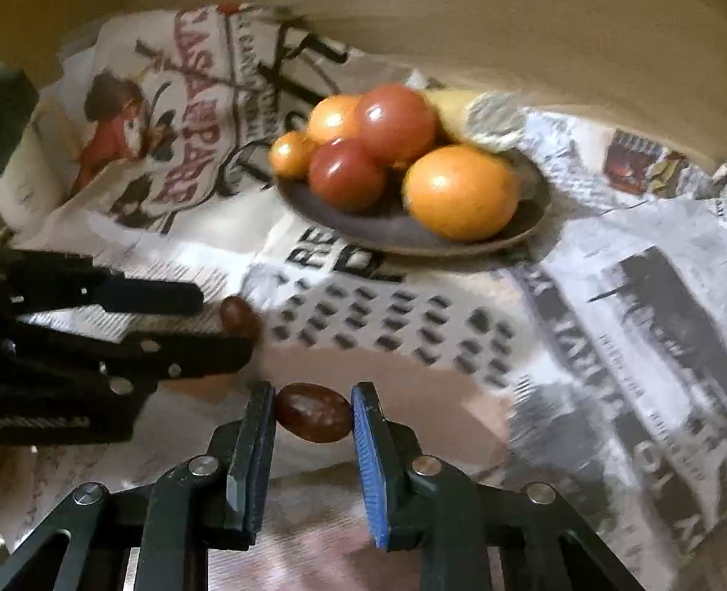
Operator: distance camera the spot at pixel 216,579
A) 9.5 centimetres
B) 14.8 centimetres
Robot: A
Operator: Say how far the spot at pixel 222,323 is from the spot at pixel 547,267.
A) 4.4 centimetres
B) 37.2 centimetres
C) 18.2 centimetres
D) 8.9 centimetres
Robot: C
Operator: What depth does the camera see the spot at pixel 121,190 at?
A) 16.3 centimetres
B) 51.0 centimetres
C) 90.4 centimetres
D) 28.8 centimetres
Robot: D
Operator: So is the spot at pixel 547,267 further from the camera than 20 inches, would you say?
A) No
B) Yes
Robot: A
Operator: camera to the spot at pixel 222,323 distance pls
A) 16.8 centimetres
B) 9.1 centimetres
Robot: A
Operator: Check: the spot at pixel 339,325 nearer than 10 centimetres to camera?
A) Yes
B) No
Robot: B
